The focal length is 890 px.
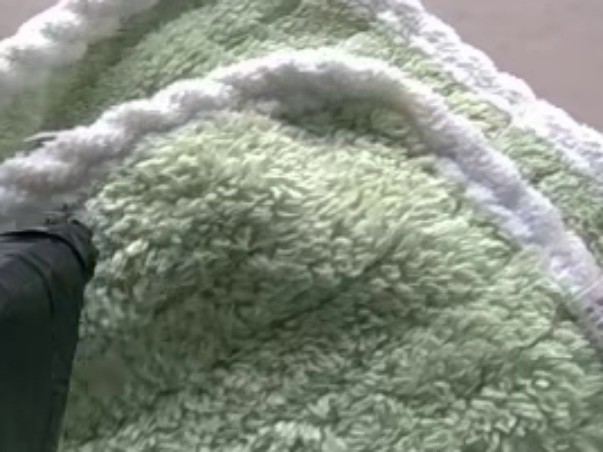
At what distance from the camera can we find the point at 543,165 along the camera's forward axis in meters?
0.13

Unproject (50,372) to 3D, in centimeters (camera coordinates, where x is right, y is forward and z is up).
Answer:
(-2.5, 8.7, -1.4)

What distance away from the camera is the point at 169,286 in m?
0.11

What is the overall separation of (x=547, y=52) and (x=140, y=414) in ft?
0.35

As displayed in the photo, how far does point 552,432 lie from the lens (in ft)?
0.35

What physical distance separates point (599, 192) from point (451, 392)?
38 millimetres

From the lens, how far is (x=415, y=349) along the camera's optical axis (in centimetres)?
11.2

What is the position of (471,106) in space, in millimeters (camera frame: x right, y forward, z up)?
(26, 135, 18)

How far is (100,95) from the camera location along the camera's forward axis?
13.2 centimetres

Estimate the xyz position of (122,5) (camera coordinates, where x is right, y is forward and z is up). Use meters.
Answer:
(-0.028, 0.138, 0.035)

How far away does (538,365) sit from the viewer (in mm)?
109

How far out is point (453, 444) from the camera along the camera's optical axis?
0.11 meters

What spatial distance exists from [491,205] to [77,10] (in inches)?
2.74

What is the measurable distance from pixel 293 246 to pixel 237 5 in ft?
0.16

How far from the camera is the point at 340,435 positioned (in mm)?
109

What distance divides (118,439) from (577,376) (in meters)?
0.06

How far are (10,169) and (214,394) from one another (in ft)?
0.12

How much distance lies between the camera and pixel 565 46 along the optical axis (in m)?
0.17
